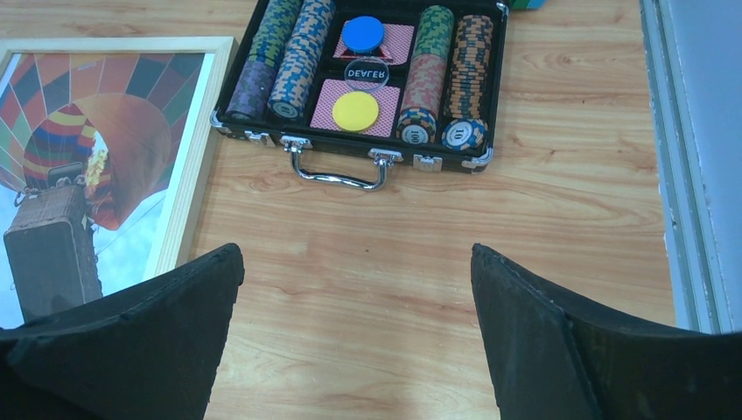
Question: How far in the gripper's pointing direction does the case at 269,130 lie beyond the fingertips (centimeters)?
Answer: 23 cm

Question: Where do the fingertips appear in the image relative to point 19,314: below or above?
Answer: above

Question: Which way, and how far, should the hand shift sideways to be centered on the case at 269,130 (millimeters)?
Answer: left by 98 mm

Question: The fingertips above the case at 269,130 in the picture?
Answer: no

